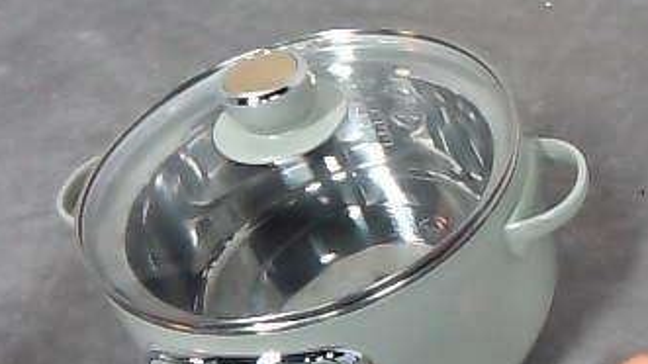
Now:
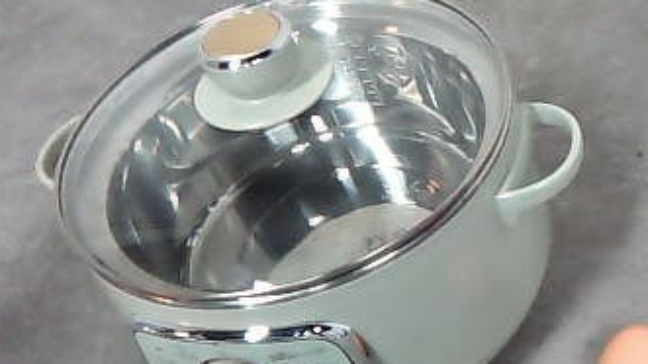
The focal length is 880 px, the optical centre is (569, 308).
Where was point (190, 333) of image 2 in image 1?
[205, 360]
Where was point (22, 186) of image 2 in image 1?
[38, 228]
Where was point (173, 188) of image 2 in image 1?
[191, 223]
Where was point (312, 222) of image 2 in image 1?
[323, 259]
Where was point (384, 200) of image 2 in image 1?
[394, 238]
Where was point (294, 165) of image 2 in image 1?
[308, 203]
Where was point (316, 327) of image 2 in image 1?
[328, 353]
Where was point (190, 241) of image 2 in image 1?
[206, 273]
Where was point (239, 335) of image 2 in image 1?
[253, 361]
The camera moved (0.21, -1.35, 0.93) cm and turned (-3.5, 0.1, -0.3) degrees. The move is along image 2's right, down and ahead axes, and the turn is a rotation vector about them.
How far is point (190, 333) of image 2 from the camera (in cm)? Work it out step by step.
In image 1: (205, 360)
Lens distortion: small
Corrected for the turn = (205, 360) rotated by (3.5, -0.1, 0.3) degrees = (204, 304)
Parallax in y = 304 - 333 = -29 px
Pixels from centre = 304 - 308 = -4 px
Depth = (focal length · move down - pixels from centre · move ahead) / parallax = (880 · (-1.35) - (-4) · 0.93) / (-29) = (-1188 - (-3.72)) / (-29) = -1184.28 / (-29) = 40.8 cm
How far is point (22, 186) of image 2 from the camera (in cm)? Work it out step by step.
In image 1: (38, 228)
Lens distortion: small
Corrected for the turn = (38, 228) rotated by (3.5, -0.1, 0.3) degrees = (32, 170)
Parallax in y = 170 - 186 = -16 px
Pixels from centre = 170 - 308 = -138 px
Depth = (focal length · move down - pixels from centre · move ahead) / parallax = (880 · (-1.35) - (-138) · 0.93) / (-16) = (-1188 - (-128.34)) / (-16) = -1059.66 / (-16) = 66.2 cm
